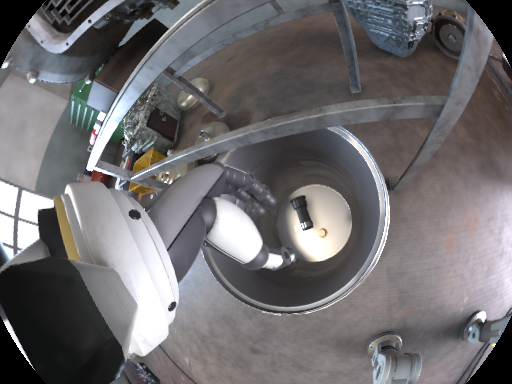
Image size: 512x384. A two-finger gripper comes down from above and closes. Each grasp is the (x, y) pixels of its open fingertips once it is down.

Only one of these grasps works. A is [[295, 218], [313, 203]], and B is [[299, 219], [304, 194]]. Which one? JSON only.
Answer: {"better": "A", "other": "blocked"}

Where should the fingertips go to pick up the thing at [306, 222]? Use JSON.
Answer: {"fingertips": [[295, 217], [313, 211]]}

